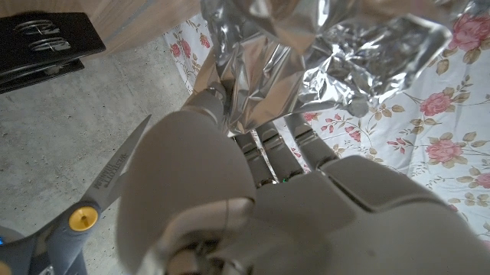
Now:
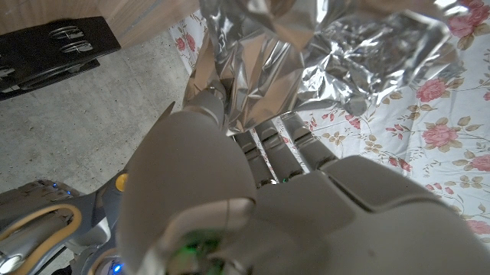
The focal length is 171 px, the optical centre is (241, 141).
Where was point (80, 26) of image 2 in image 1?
[56, 21]
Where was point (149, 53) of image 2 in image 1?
[142, 58]
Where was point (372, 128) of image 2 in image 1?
[373, 141]
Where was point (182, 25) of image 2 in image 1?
[178, 31]
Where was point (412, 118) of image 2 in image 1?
[415, 132]
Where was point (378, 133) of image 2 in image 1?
[379, 146]
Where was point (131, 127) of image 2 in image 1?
[119, 134]
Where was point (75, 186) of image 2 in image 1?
[53, 198]
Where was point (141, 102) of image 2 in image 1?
[131, 109]
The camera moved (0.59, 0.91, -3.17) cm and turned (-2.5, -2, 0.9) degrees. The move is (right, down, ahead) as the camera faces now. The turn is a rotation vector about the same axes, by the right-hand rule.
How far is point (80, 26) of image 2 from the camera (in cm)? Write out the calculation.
Match in image 1: (56, 21)
Lens distortion: small, but non-square pixels can throw off triangulation
Depth ≈ 25.6 cm
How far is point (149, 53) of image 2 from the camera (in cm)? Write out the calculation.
Match in image 1: (142, 58)
Lens distortion: small, but non-square pixels can throw off triangulation
Depth ≈ 82.6 cm
